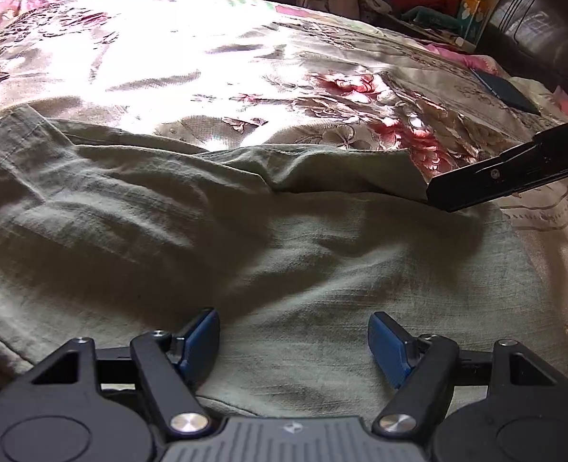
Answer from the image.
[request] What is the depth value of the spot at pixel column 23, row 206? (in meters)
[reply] 0.132 meters
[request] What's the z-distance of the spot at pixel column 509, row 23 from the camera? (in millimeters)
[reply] 1156 millimeters
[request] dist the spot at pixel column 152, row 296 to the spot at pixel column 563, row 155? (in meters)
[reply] 0.191 meters
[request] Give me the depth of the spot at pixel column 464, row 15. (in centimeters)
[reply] 145.0 centimeters
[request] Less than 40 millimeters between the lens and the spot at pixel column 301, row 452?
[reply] nope
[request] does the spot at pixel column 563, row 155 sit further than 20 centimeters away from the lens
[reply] nope
